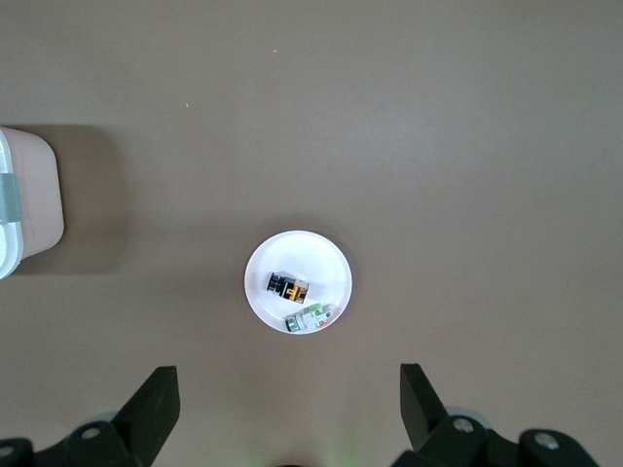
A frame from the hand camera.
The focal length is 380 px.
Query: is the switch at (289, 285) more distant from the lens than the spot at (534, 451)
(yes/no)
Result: Yes.
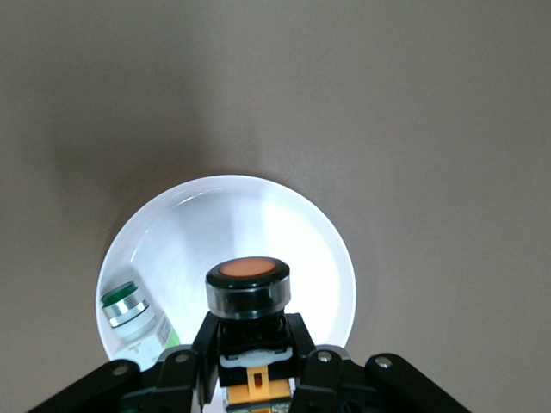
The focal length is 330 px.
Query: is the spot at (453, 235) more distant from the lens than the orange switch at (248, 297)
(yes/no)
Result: Yes.
